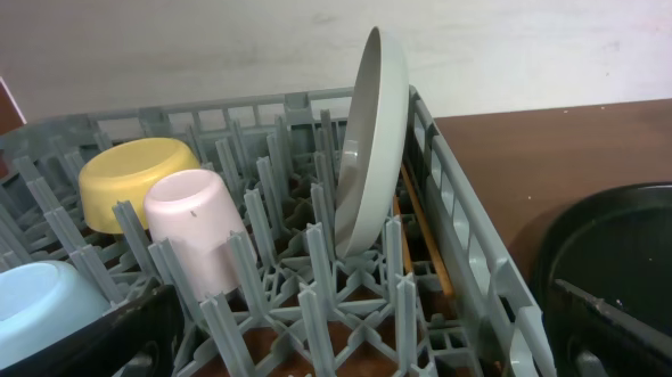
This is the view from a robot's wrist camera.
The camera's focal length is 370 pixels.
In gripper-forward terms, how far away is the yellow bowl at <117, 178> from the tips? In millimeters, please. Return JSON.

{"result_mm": 217}

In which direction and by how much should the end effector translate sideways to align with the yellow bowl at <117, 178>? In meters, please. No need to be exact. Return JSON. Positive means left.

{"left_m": 0.22}

